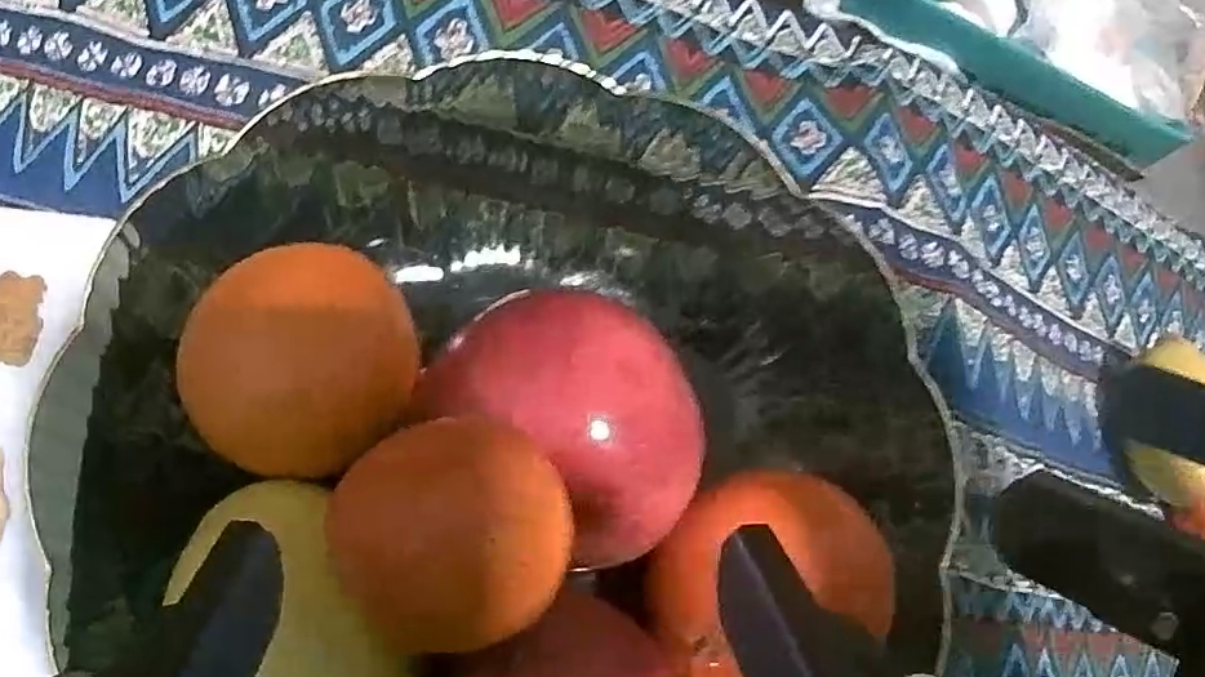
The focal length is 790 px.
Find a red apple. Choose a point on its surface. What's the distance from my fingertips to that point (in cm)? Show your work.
Where the fingertips would meet: at (492, 533), depth ≈ 13.1 cm
Red apple: at (574, 368), depth ≈ 17.6 cm
Ahead = object depth - fingertip depth = 17.6 - 13.1 = 4.5 cm
Right of the fingertips ≈ 1.8 cm
Down from the fingertips ≈ -2.6 cm
Distance = sqrt(ahead^2 + right^2 + down^2) = sqrt(4.5^2 + 1.8^2 + (-2.6)^2) = 5.5 cm
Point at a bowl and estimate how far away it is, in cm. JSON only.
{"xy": [481, 181], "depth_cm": 24.2}
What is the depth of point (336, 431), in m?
0.184
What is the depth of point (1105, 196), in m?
0.327
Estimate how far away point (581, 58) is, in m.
0.285
